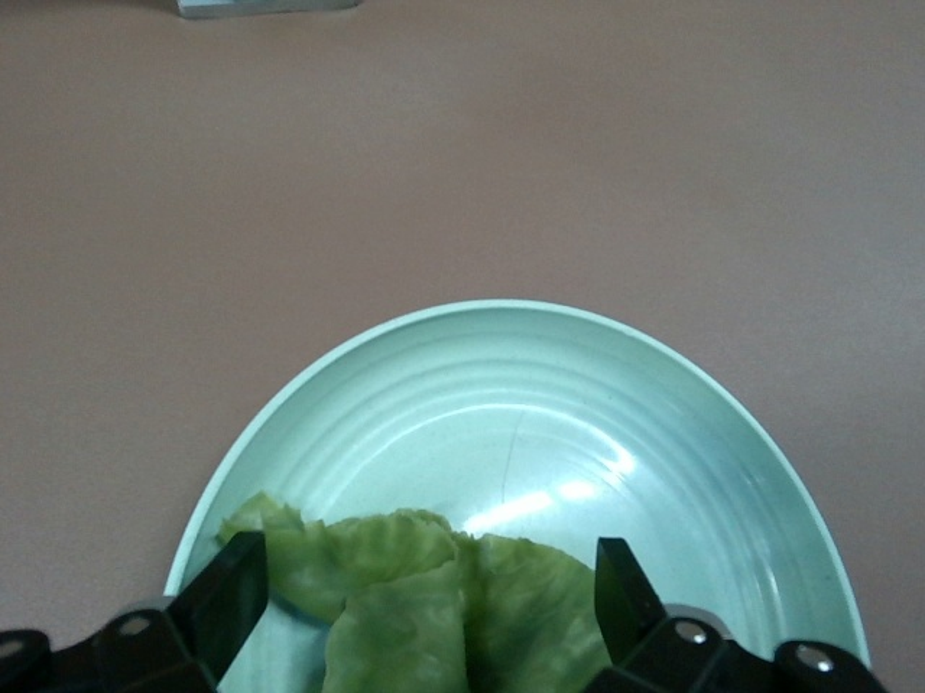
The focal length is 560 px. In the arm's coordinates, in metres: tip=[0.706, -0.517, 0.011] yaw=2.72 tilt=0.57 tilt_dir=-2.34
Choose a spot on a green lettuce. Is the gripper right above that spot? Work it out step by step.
Green lettuce: at (434, 607)
Spot straight below the gripper: (431, 564)
Error right in the image ≈ -0.001 m
Error up in the image ≈ -0.012 m
Image right, in the arm's axes = (cos(yaw), sin(yaw)) = (cos(2.72), sin(2.72)) = (-0.912, 0.409)
Image up, in the arm's axes = (-sin(yaw), cos(yaw)) = (-0.409, -0.912)
Move = error right · image right + error up · image up = -0.001 · (-0.912, 0.409) + (-0.012) · (-0.409, -0.912) = (0.006, 0.011) m
Target = tip + move = (0.706, -0.517) + (0.006, 0.011) = (0.712, -0.506) m
Length of the move = √(0.006² + 0.011²) = 0.013 m
Lined up (within 0.02 m)? 0.013 < 0.02, so yes
